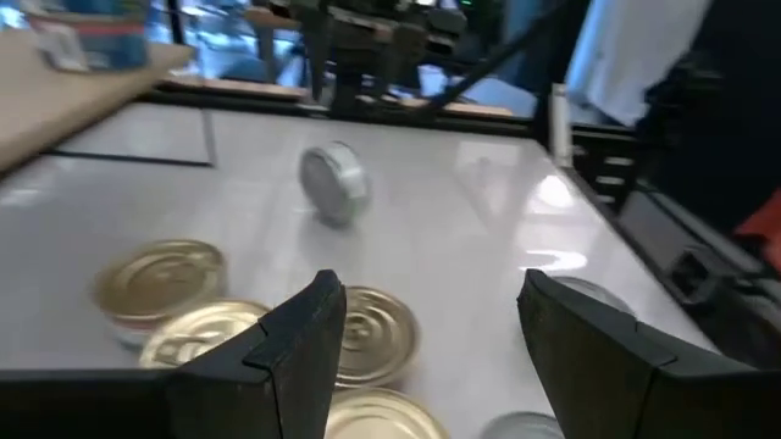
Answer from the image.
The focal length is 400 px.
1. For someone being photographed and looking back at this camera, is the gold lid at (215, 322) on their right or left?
right
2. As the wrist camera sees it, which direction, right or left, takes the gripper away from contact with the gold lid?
right
